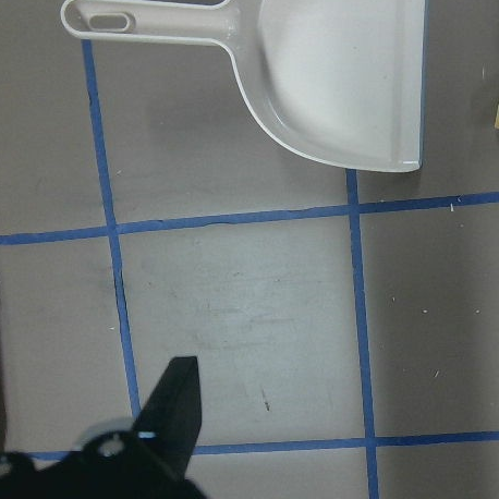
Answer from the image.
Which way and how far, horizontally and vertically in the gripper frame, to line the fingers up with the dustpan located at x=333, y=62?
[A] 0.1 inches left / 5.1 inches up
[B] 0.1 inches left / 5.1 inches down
[A]
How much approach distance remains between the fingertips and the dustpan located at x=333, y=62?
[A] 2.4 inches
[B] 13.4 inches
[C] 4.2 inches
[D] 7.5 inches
[B]
